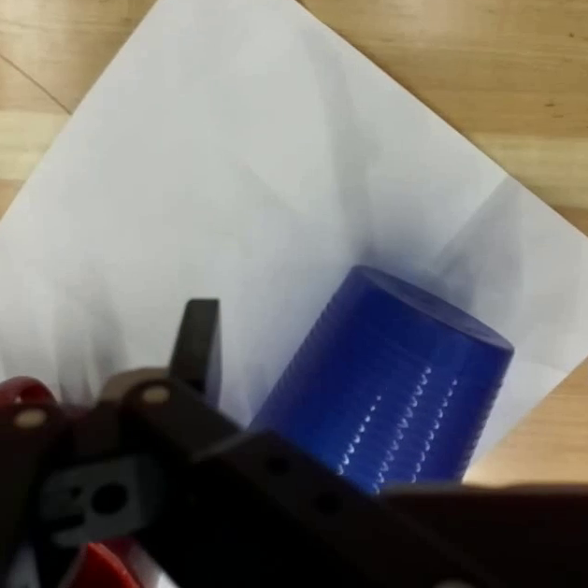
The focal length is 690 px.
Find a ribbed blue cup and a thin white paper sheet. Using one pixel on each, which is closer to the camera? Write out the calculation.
Ribbed blue cup: pixel (380, 399), depth ≈ 20.8 cm
Thin white paper sheet: pixel (247, 170), depth ≈ 26.5 cm
Comparison: 20.8 < 26.5
Closer: ribbed blue cup
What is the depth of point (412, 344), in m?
0.211
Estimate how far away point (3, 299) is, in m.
0.282
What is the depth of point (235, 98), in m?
0.258
